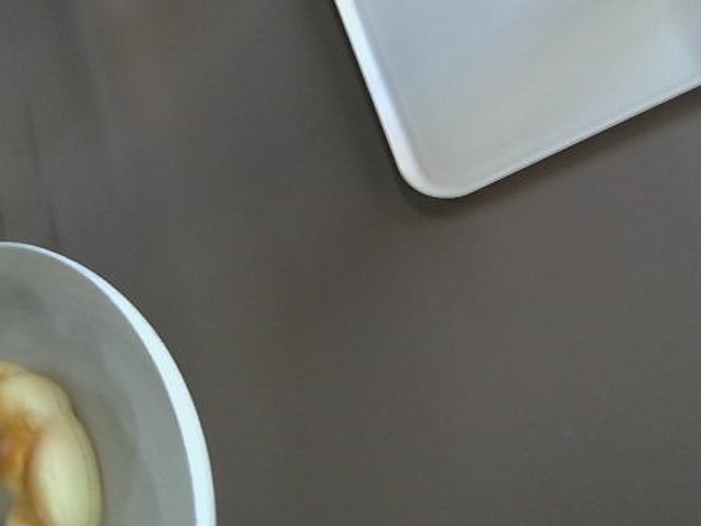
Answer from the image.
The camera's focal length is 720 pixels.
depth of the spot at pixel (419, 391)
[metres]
0.431 metres.
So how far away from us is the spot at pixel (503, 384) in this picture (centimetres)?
41.4 centimetres.
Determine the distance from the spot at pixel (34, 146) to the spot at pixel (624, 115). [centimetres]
44.1 centimetres.
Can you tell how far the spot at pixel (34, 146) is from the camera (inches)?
22.7 inches.
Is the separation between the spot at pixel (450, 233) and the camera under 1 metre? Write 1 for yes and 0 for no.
1
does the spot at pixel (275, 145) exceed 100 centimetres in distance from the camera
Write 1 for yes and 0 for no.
0
